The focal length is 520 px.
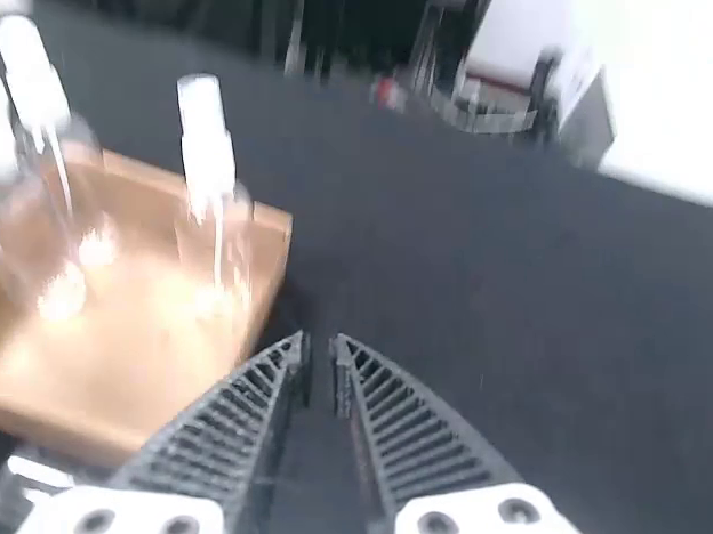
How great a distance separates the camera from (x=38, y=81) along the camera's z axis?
25.1 cm

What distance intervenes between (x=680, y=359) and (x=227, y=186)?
339 mm

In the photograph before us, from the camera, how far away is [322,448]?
11.69 inches

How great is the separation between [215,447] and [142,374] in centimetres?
24.2

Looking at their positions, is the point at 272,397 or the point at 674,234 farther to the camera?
the point at 674,234

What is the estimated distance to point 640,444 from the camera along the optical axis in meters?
0.339

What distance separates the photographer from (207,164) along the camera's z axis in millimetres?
240

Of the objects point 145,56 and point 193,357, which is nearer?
point 193,357

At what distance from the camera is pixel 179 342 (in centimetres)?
32.2

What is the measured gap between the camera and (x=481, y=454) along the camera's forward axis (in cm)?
9.1

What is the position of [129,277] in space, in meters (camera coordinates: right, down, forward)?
(-0.149, 0.007, 0.342)

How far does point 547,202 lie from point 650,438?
8.33 inches

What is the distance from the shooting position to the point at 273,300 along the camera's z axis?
36.5 cm

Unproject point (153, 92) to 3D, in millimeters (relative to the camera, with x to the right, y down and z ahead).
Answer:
(-181, -155, 460)

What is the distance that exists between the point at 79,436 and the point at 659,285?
1.376 ft

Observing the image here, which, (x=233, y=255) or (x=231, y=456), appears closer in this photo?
(x=231, y=456)

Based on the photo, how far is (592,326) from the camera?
39.4 cm

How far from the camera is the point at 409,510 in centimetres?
7.8

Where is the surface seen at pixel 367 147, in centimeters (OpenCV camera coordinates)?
(1.0, -10.9, 47.2)

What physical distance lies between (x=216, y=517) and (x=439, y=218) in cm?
38.3

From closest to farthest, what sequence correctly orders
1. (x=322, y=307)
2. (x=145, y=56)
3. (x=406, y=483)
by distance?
(x=406, y=483), (x=322, y=307), (x=145, y=56)

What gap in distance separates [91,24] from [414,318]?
1.400ft

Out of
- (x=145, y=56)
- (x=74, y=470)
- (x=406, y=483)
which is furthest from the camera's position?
(x=145, y=56)
